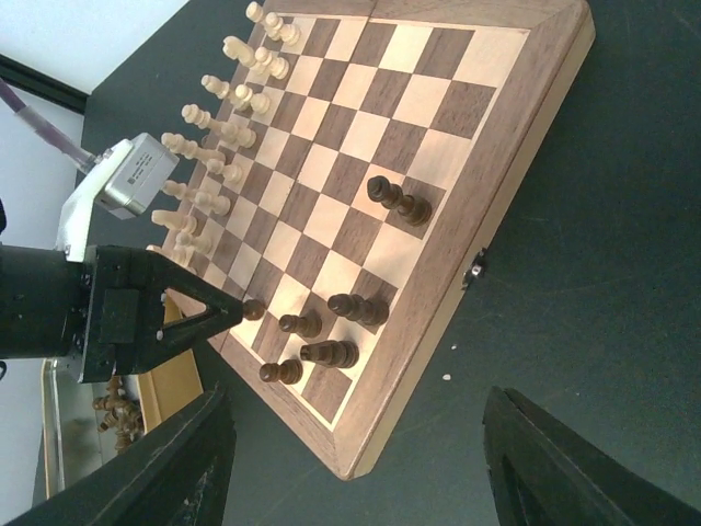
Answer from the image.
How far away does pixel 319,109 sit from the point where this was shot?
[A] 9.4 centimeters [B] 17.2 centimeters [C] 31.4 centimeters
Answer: [C] 31.4 centimeters
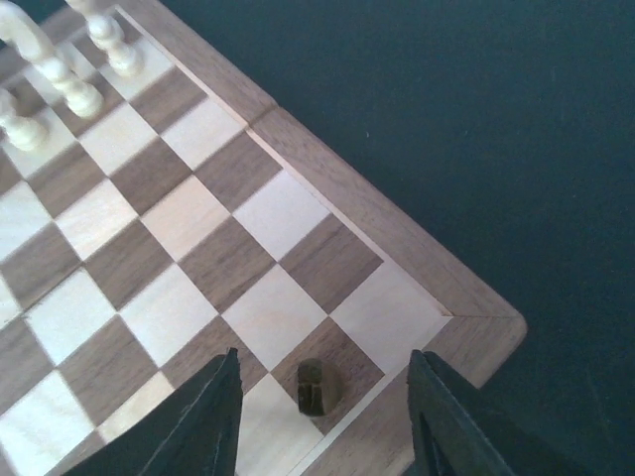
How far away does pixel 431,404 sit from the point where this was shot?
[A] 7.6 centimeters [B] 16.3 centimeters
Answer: [A] 7.6 centimeters
